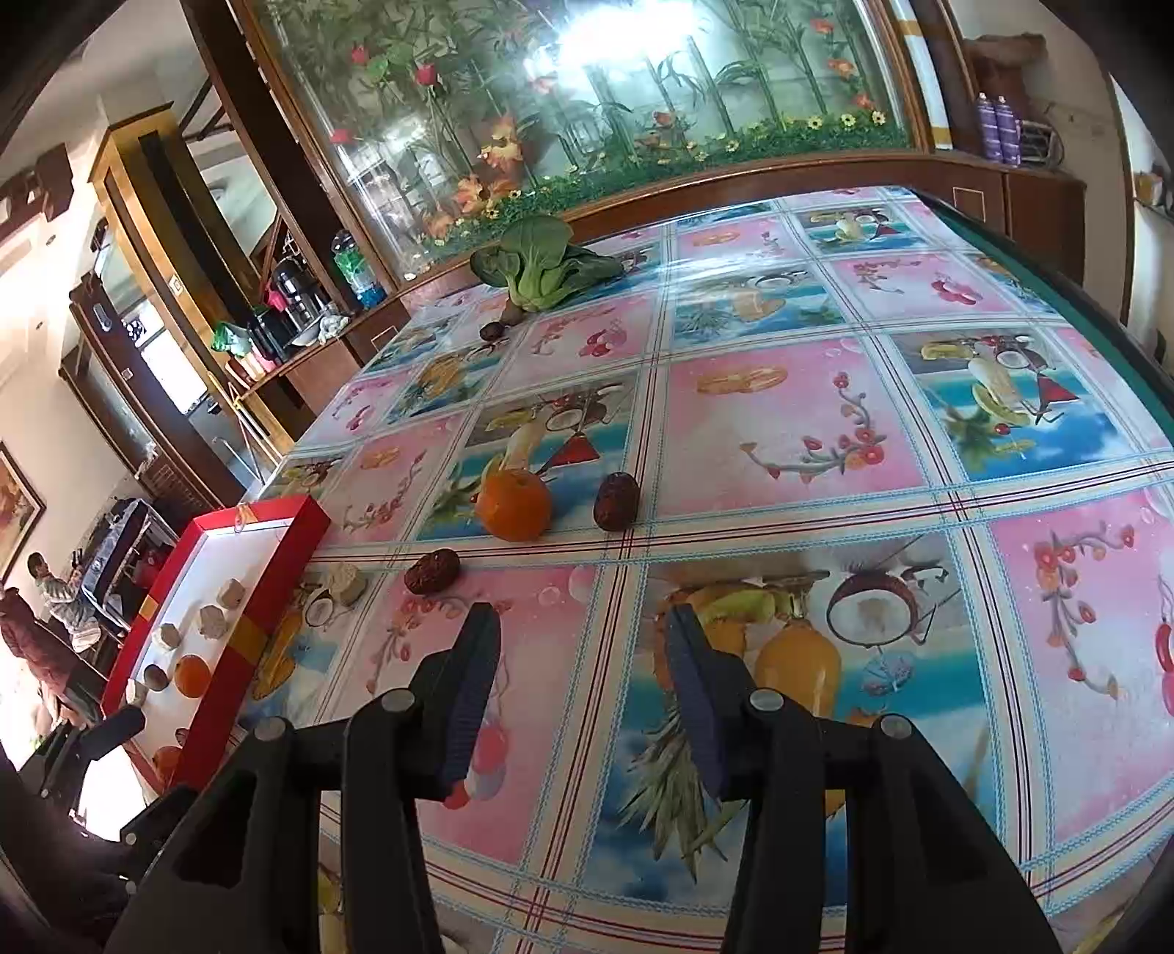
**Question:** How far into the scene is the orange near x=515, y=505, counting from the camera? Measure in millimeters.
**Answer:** 204 mm

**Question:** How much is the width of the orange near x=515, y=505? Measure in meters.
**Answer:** 0.037 m

